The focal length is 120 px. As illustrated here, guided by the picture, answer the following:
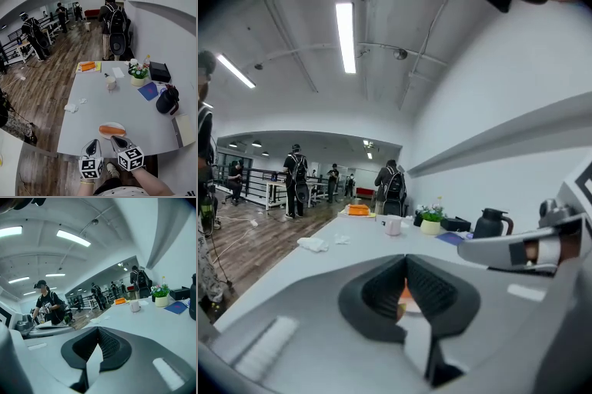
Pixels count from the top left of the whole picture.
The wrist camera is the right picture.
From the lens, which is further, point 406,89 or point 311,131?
point 311,131

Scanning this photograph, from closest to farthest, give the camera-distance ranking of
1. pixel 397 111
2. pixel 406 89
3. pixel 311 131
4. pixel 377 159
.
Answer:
pixel 406 89
pixel 311 131
pixel 397 111
pixel 377 159

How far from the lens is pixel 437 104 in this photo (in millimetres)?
1323

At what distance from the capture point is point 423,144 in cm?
163.7

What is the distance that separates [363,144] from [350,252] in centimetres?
394.0

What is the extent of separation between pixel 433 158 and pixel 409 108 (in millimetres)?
1837

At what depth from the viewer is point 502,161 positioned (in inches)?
22.99

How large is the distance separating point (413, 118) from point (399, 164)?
116.9 cm

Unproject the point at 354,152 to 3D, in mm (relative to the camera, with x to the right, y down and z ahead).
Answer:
(-1353, -1472, 3651)

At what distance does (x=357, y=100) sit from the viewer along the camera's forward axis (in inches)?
82.53

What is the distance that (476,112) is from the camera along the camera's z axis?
65.3 cm

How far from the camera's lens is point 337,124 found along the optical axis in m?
2.08

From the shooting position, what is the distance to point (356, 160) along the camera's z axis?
3.71 m

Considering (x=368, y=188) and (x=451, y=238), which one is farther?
(x=368, y=188)

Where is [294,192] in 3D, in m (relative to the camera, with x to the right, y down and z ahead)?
(-2.007, -0.098, 1.937)

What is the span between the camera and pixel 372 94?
6.597 feet

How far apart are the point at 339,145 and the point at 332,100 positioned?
164.6 cm
